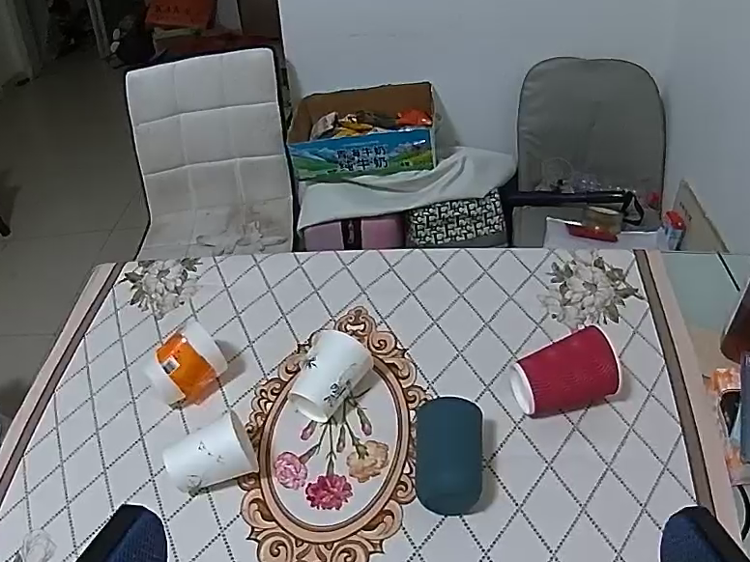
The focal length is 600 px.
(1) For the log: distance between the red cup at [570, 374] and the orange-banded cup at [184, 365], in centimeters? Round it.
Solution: 44cm
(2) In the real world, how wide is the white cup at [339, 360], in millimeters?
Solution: 64mm
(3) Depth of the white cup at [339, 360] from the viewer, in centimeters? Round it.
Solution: 66cm
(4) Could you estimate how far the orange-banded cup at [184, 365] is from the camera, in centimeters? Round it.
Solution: 66cm
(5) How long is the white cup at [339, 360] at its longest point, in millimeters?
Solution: 104mm
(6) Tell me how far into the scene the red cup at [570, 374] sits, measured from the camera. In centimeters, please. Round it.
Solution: 63cm
